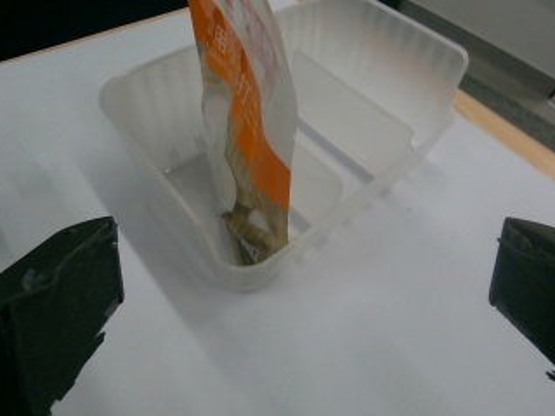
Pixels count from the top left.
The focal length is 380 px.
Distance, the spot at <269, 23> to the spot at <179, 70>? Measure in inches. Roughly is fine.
roughly 5in
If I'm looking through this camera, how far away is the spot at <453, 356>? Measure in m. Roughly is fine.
Roughly 0.24m from the viewpoint.
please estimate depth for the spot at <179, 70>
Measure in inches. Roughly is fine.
It's 10in away.
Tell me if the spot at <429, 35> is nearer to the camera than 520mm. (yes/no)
yes
